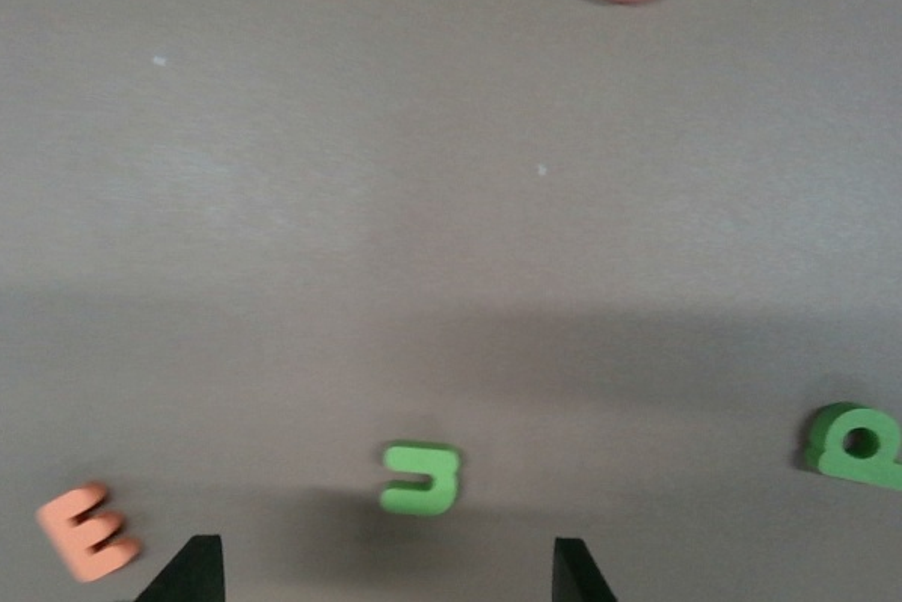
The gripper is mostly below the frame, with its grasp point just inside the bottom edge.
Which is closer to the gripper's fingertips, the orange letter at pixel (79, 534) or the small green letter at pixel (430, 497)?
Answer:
The small green letter.
